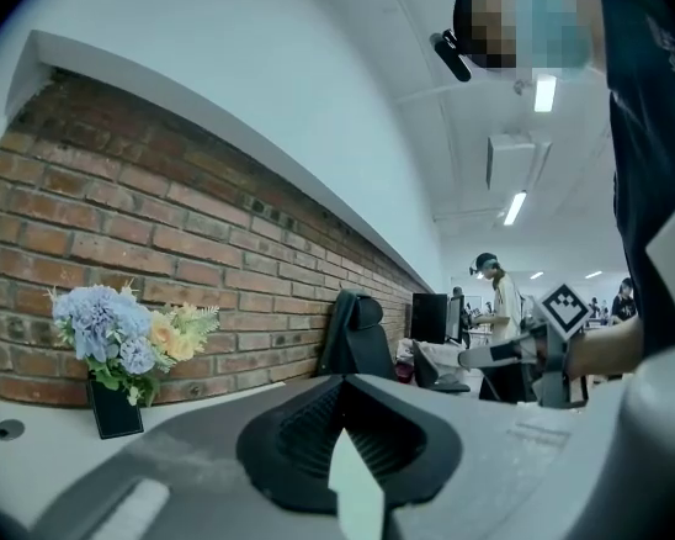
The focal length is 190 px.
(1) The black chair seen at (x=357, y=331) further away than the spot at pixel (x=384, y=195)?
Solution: no
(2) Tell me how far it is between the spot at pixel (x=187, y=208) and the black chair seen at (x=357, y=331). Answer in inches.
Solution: 27.2 in or so.
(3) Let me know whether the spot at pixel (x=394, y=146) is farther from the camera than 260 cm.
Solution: no
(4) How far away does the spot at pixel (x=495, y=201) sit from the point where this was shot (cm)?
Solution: I'd estimate 247.8 cm.
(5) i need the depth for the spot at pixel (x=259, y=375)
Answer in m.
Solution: Depth: 0.488 m.
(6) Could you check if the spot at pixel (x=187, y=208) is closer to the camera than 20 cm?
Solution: no
